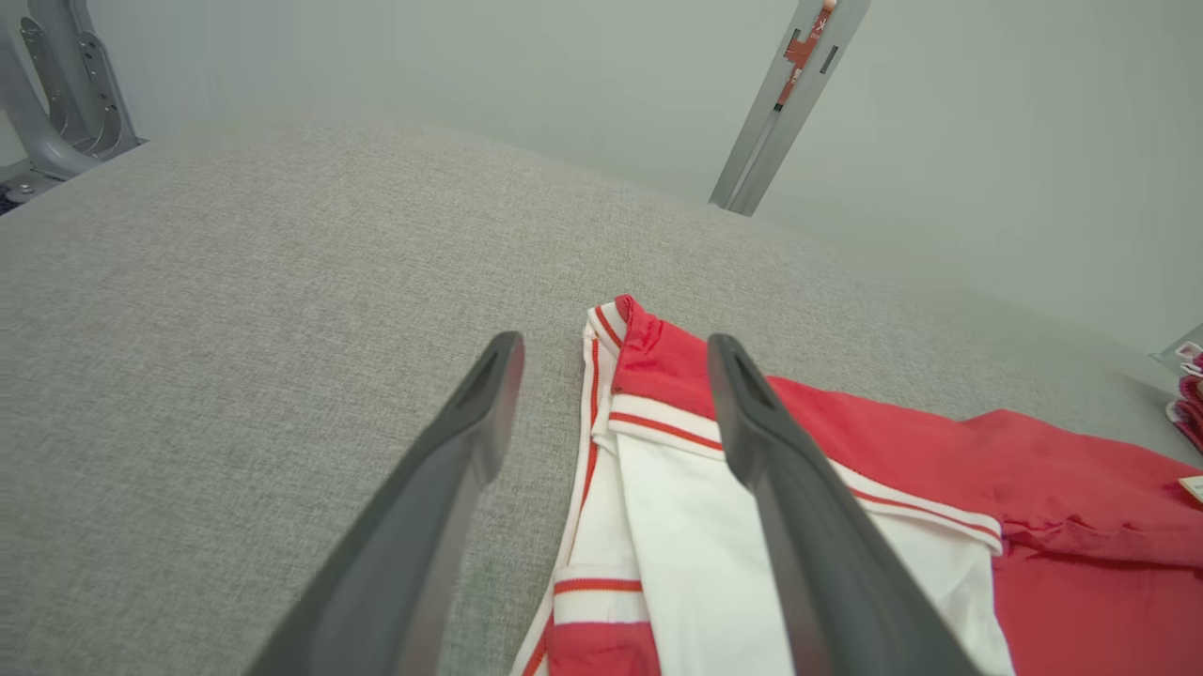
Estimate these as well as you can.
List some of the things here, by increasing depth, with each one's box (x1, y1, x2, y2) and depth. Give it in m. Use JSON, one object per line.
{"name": "gray metal bracket", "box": [710, 0, 870, 216], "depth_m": 0.664}
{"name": "gray metal bracket", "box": [79, 31, 138, 160], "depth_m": 0.713}

